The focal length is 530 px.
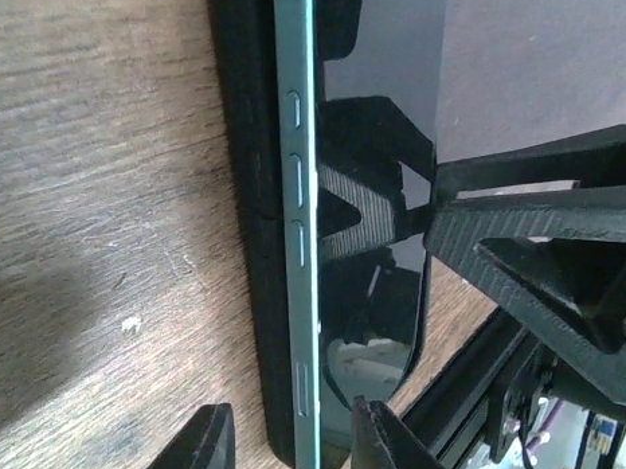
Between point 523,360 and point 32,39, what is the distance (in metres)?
0.336

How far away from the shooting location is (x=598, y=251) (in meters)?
0.181

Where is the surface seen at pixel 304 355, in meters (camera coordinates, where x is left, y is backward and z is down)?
(0.002, -0.131, 0.030)

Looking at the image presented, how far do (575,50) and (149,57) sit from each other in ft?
0.936

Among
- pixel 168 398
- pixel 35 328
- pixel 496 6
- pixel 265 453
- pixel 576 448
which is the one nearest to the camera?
pixel 35 328

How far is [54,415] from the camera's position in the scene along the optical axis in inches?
3.87

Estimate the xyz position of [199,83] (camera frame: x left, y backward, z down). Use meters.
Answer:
(0.023, -0.108, -0.031)

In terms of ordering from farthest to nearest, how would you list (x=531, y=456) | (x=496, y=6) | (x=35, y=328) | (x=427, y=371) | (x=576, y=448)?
(x=576, y=448), (x=531, y=456), (x=427, y=371), (x=496, y=6), (x=35, y=328)

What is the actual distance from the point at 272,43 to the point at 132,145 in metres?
0.034

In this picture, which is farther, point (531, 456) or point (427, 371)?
point (531, 456)

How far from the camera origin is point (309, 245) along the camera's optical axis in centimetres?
12.0

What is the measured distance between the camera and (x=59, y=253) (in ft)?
0.301

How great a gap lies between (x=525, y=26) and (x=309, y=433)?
0.201 m

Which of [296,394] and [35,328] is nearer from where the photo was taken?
[35,328]

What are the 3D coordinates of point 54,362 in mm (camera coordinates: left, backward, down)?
(49, -96, 24)

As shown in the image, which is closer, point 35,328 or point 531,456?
point 35,328

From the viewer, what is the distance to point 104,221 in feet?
0.320

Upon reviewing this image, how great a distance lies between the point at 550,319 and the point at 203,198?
11.1cm

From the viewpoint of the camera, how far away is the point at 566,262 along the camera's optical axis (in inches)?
7.39

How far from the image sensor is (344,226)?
5.11 inches

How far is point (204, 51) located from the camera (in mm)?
107

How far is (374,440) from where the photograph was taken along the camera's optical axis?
7.6cm

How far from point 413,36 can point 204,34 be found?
0.185ft
